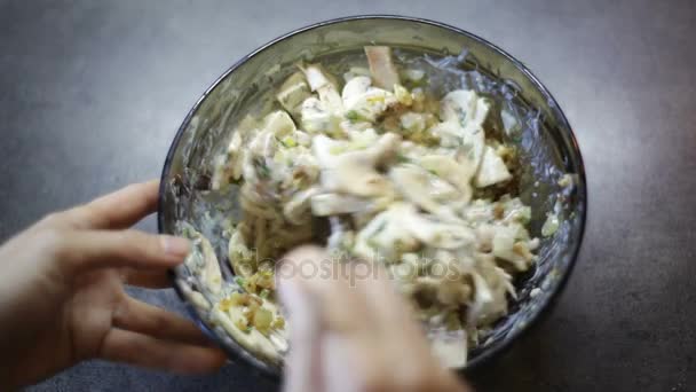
Find the distance between the glass bowl at (x=433, y=42) and the mayonnaise coated salad at (x=372, y=201). Answer: 10.7 centimetres.
Which one is more distant from the lens: pixel (x=539, y=57) or the mayonnaise coated salad? Answer: Pixel (x=539, y=57).
In this picture, how far from the camera is the glass bowl at (x=433, y=42)? Answer: 54.9 centimetres.
What's the depth of pixel (x=171, y=200) in this frame? Answer: 52.2 centimetres.
Range to pixel (x=417, y=60)? Answer: 56.3 centimetres.
Estimate how far from the lens pixel (x=308, y=235) is. Answer: 54.3 centimetres.
Distance of pixel (x=308, y=235) relative to pixel (x=539, y=57)? Answer: 22.2 centimetres.
How far apart are pixel (x=417, y=60) and pixel (x=171, y=200) in real space, point to point? Answer: 16.9 centimetres.
